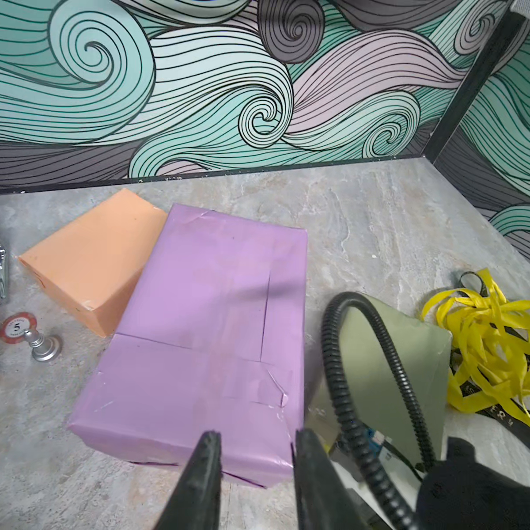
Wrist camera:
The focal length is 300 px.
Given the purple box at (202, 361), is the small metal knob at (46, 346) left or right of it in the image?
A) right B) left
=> B
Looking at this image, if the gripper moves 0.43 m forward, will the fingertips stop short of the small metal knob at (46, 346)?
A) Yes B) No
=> B
